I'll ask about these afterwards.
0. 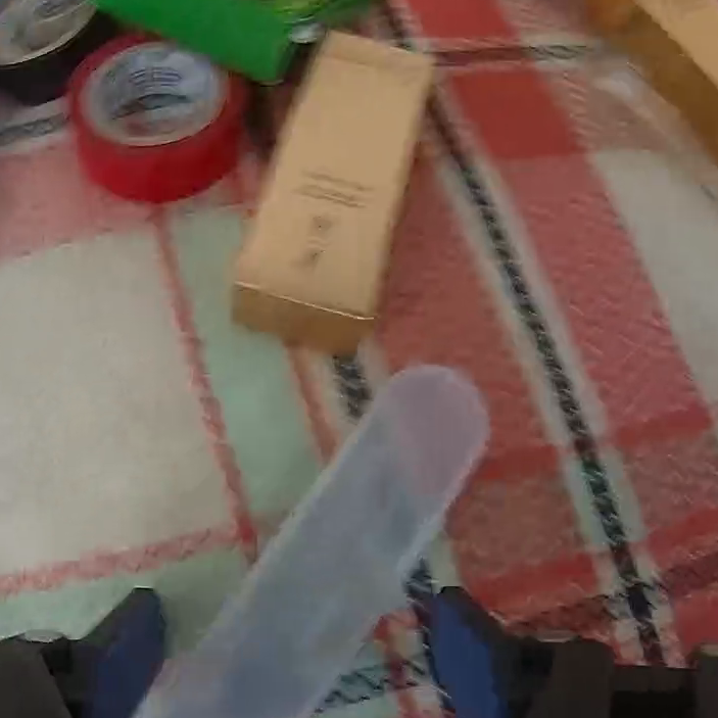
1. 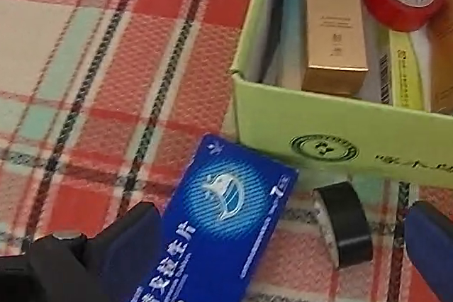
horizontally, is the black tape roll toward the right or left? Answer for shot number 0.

Left

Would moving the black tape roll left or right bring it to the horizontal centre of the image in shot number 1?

Left

